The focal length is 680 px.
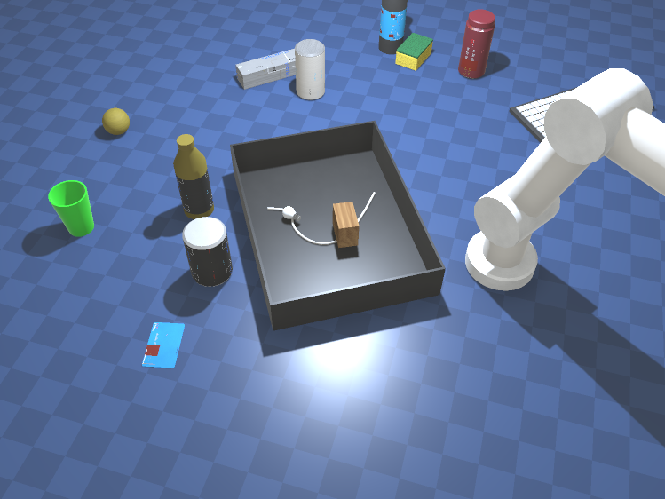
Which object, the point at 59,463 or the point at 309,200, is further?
the point at 309,200

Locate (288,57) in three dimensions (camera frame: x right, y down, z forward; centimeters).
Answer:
(-10.4, -45.1, 159.1)

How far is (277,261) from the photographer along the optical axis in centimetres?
124.2

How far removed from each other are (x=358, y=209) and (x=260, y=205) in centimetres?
19.2

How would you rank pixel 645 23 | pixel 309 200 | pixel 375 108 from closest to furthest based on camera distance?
pixel 309 200 < pixel 375 108 < pixel 645 23

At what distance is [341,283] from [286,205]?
219mm

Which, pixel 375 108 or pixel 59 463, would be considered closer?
pixel 59 463

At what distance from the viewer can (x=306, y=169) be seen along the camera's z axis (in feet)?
4.59

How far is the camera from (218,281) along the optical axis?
47.20 inches

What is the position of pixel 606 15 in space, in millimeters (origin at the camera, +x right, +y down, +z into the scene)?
(724, -618, 1793)

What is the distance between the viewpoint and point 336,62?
1.65 meters

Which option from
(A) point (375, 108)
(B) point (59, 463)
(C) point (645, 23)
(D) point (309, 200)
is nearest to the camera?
(B) point (59, 463)

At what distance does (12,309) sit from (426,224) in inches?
29.98

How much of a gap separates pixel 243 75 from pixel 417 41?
431 millimetres

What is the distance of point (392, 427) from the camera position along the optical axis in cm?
103.9

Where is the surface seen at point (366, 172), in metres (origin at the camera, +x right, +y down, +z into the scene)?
(0.069, -0.158, 1.395)

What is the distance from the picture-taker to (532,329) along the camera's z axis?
3.791ft

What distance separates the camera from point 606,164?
1.42 meters

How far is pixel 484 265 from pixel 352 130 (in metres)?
0.40

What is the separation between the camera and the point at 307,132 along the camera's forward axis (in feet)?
4.48

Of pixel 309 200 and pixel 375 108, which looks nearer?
pixel 309 200

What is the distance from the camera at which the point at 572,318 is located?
1171mm

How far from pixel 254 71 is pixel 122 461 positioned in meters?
0.92
